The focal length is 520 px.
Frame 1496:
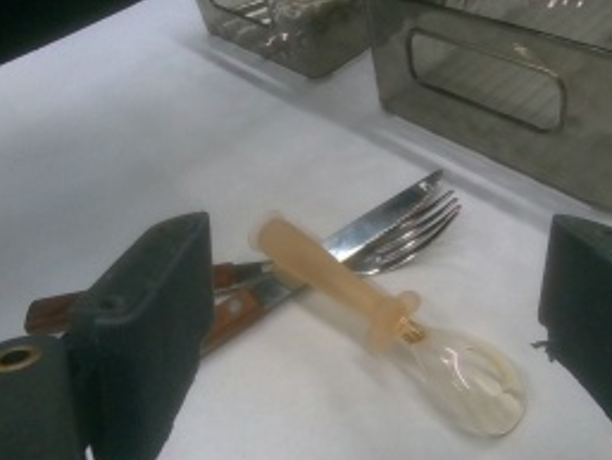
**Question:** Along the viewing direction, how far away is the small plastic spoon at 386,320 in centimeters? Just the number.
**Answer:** 19

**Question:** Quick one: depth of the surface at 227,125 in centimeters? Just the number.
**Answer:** 33

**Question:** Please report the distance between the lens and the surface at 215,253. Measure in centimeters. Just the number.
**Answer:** 26

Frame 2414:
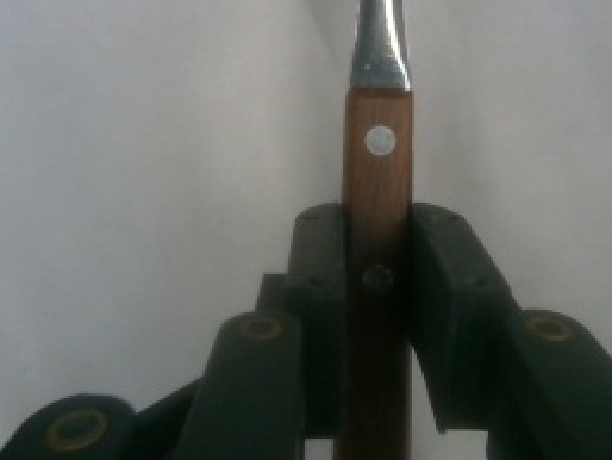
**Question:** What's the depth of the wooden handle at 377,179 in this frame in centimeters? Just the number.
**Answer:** 9

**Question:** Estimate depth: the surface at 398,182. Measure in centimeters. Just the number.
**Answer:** 9

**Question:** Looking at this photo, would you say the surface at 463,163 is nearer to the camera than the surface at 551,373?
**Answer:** No.

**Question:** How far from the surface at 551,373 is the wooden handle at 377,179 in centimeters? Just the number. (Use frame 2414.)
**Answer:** 4

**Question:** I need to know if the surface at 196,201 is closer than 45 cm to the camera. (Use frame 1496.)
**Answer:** Yes.

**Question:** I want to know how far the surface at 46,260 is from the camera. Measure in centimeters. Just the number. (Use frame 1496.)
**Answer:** 28

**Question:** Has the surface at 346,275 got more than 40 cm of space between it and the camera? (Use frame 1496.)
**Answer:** No.

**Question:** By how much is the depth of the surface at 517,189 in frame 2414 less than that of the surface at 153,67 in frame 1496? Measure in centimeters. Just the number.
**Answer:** 27

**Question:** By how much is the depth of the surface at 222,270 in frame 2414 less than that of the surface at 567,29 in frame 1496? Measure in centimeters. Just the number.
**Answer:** 17

